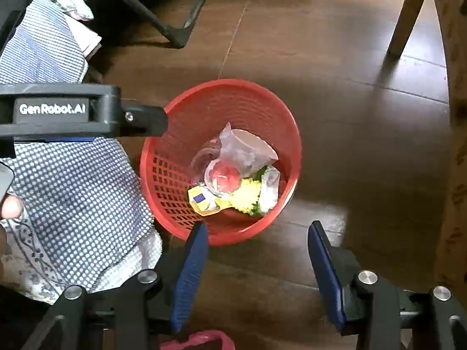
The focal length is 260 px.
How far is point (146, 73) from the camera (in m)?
0.600
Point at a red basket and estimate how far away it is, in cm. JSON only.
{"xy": [165, 178], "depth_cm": 35.2}
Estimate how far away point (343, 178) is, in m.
0.442
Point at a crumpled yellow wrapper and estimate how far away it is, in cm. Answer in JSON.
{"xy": [203, 202], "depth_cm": 38.9}
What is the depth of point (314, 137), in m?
0.472
